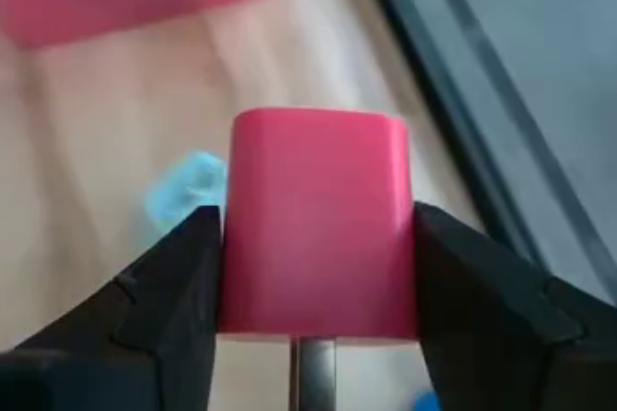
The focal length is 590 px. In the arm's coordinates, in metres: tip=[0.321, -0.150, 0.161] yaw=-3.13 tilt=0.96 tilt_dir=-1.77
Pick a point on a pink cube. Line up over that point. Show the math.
Pink cube: pixel (315, 222)
Where the gripper would land: (326, 241)
Error right in the picture ≈ -0.008 m
Error up in the picture ≈ -0.004 m
Picture right, in the arm's axes = (cos(yaw), sin(yaw)) = (cos(-3.13), sin(-3.13)) = (-1.000, -0.012)
Picture up, in the arm's axes = (-sin(yaw), cos(yaw)) = (0.012, -1.000)
Move = error right · picture right + error up · picture up = -0.008 · (-1.000, -0.012) + (-0.004) · (0.012, -1.000) = (0.008, 0.004) m
Goal = tip + move = (0.321, -0.150) + (0.008, 0.004) = (0.329, -0.146) m
Length of the move = √(0.008² + 0.004²) = 0.009 m
Lined up already (within 0.02 m)? 0.009 < 0.02, so yes
